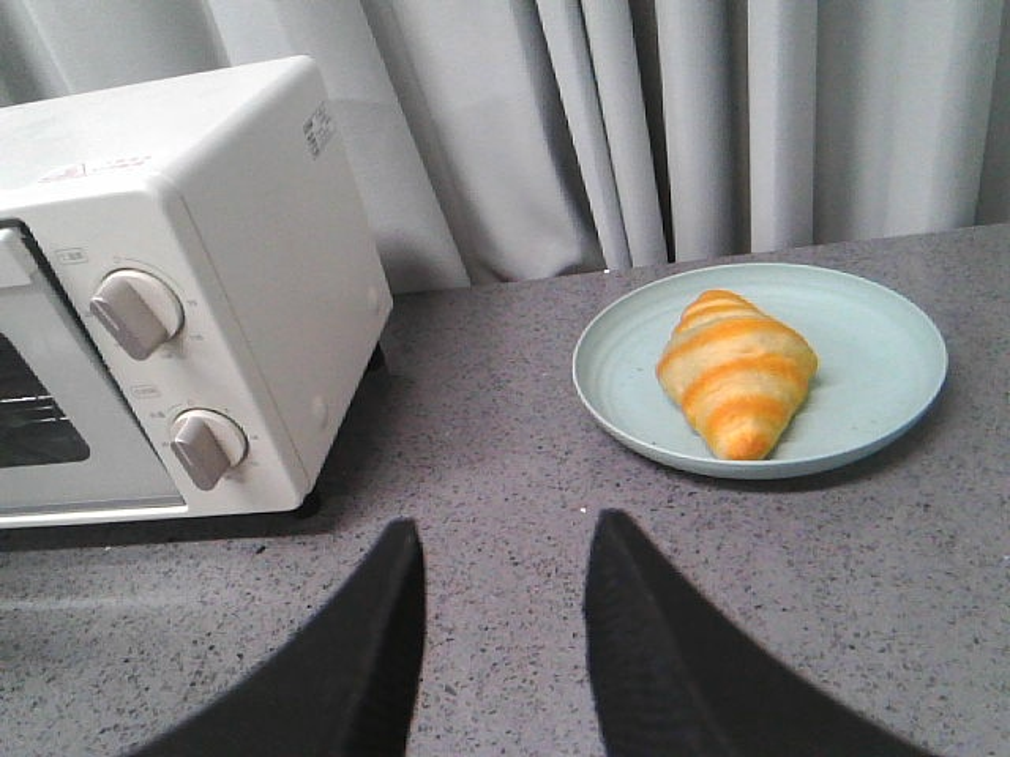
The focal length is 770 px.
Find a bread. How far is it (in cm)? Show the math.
Location: (737, 369)
Opposite edges: (670, 339), (792, 417)
Size in pixels = √((792 - 670)² + (417 - 339)²) = 145 px
Real size ≈ 7.9 cm
Distance from the camera = focal length × real size / size in pixels = 770 × 7.9 / 145 = 42.0 cm
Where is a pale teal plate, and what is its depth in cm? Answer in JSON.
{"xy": [881, 350], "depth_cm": 45.0}
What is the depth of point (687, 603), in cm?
8.6
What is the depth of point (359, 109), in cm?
55.7
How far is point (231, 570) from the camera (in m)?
0.413
